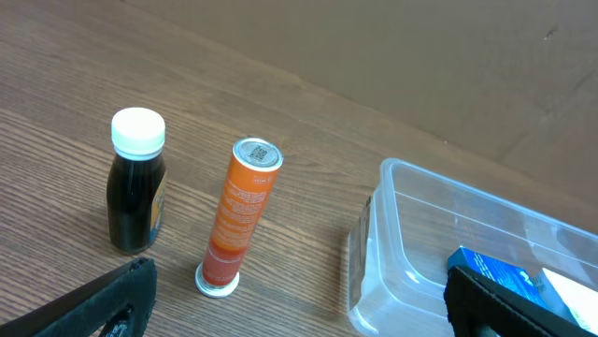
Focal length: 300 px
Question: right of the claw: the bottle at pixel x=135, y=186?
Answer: Nope.

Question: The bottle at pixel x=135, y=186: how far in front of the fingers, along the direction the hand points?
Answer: 9.6 centimetres.

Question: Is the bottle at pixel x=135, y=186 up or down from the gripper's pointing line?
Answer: Down.

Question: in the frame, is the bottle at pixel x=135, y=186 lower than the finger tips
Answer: Nope.

